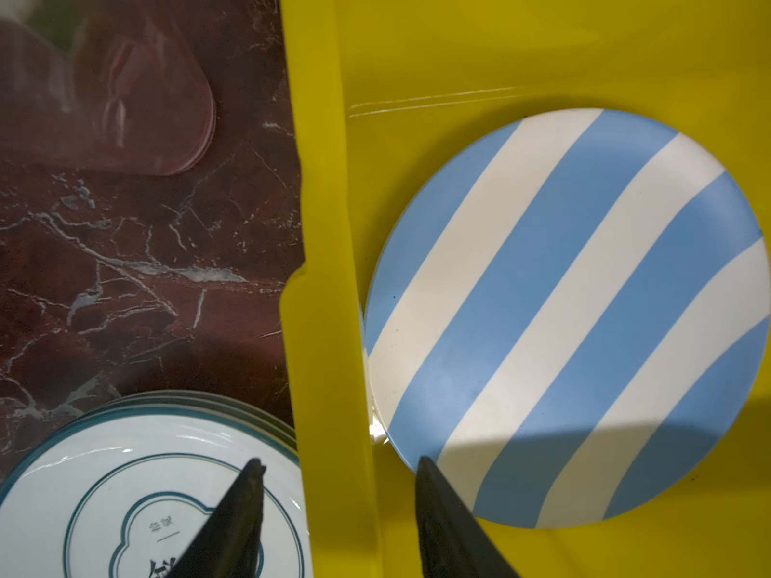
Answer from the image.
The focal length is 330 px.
Input: How far apart sideways are the gripper tips and the yellow plastic bin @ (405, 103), and in what direction (m)?
Output: 0.036 m right, roughly.
Input: Which way in the onboard image, up or down, gets the tool pointing at the yellow plastic bin?
Output: Looks like up.
Input: How far does the arm still need to advance before the fingertips are even with the yellow plastic bin (m)?
Output: 0.125 m ahead.
